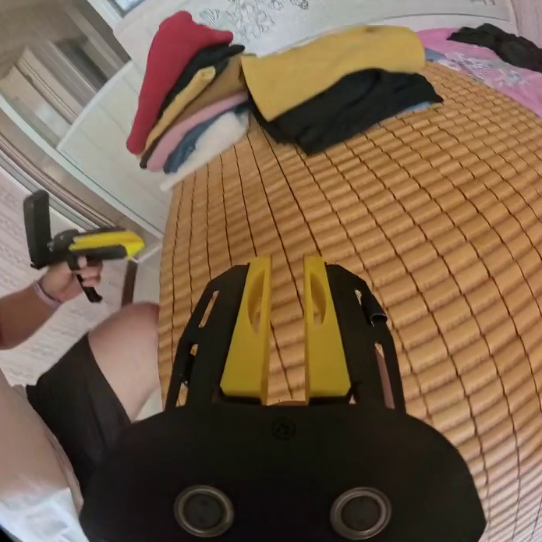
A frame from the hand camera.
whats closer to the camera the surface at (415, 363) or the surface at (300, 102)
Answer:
surface at (415, 363)
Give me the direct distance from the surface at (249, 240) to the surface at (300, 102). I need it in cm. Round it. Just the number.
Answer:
23
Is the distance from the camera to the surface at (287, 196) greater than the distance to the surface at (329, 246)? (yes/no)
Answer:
yes
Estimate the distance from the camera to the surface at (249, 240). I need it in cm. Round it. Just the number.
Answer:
32
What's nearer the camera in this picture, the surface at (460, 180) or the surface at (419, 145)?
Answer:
surface at (460, 180)
